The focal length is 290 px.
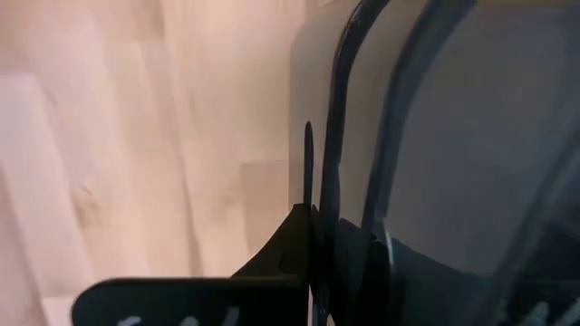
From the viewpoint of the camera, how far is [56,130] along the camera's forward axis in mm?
226

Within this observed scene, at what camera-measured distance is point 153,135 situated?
9.51 inches

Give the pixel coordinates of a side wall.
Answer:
[344, 182]

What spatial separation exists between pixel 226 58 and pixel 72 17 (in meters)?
0.111

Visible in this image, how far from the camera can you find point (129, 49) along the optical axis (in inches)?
8.72

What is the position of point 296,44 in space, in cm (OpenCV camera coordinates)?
(0.7, -9.8, 24.2)

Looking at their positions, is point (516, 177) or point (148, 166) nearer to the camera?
point (516, 177)

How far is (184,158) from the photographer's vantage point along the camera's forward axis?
25.1 centimetres

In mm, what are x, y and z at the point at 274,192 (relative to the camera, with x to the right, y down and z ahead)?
(-14, 27, 275)

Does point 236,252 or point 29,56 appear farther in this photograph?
point 236,252

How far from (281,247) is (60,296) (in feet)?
0.975

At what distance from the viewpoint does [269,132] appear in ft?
0.850

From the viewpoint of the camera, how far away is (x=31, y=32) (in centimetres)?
20.7

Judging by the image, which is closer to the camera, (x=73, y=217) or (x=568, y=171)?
(x=568, y=171)

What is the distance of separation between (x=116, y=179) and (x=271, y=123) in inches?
5.47

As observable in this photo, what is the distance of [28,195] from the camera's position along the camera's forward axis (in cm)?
23.5

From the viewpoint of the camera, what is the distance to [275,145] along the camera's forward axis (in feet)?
0.864

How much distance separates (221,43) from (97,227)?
0.623 ft
